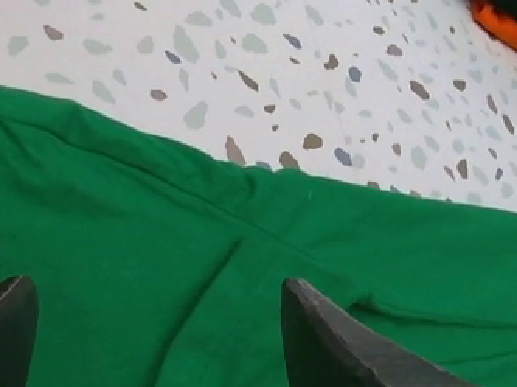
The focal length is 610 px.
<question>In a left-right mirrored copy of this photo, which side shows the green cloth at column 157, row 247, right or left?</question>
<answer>right</answer>
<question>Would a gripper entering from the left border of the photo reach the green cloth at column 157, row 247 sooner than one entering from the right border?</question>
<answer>yes</answer>
